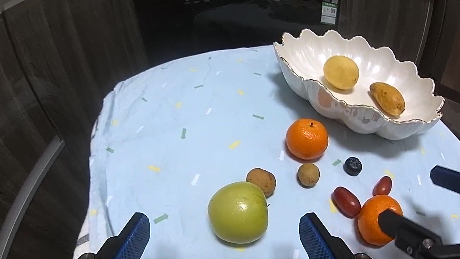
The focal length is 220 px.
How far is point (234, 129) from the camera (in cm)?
26.0
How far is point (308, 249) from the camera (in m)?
0.098
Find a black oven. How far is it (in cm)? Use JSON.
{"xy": [237, 13], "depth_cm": 49.3}
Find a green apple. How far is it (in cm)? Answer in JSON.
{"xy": [238, 212], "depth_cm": 14.3}
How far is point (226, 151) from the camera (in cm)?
23.5
